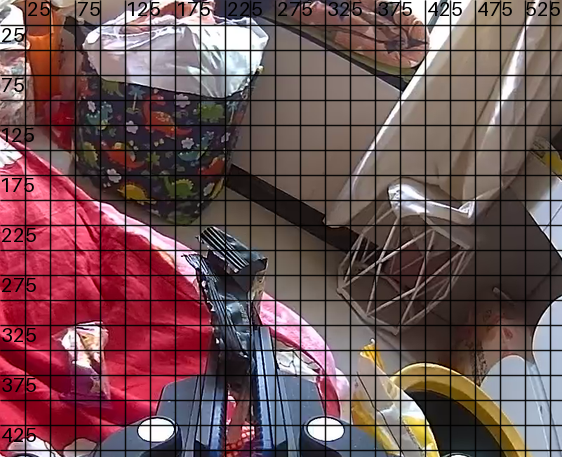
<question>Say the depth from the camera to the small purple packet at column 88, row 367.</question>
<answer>Roughly 0.24 m</answer>
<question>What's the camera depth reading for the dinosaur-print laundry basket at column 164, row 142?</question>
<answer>Roughly 1.15 m</answer>
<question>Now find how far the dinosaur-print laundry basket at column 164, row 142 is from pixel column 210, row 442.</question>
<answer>Roughly 1.15 m</answer>
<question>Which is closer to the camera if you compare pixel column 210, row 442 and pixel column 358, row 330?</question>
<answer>Pixel column 210, row 442</answer>
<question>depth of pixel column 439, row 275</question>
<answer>Roughly 1.35 m</answer>
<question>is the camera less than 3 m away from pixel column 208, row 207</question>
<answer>Yep</answer>
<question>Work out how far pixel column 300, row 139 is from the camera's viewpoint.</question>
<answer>Roughly 1.53 m</answer>
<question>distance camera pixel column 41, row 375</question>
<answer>Roughly 0.24 m</answer>
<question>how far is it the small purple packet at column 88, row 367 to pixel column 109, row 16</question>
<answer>Roughly 1.60 m</answer>
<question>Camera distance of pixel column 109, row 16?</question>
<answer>Roughly 1.44 m</answer>
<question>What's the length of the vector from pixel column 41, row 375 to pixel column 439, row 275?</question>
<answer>Roughly 1.30 m</answer>
